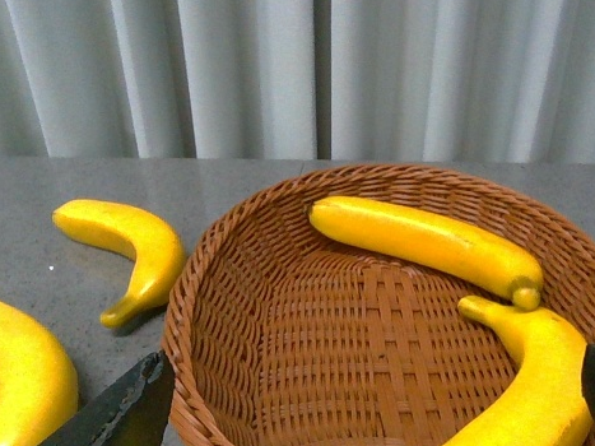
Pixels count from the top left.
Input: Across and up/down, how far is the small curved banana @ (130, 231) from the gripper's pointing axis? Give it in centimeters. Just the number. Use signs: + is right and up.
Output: [-16.0, -12.0]
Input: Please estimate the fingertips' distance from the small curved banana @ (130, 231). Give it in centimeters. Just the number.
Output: 34.2
